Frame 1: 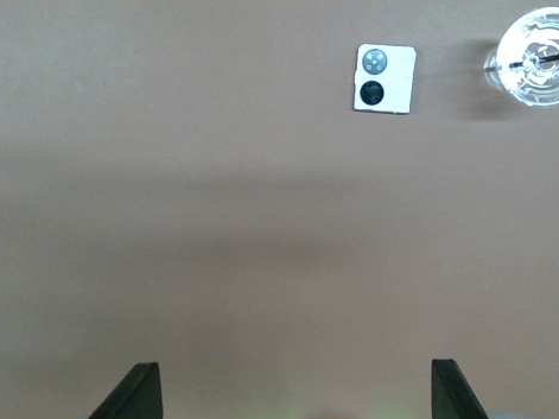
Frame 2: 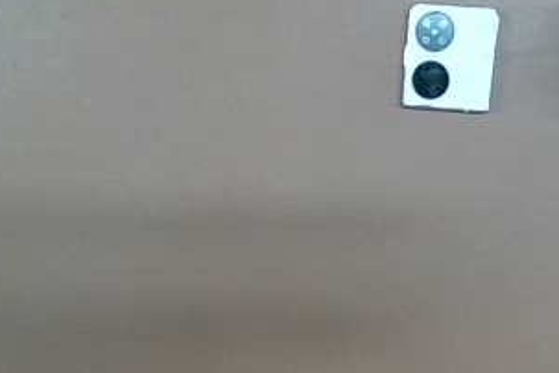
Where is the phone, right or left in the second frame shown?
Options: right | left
right
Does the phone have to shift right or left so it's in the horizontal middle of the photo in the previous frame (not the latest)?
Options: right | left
left
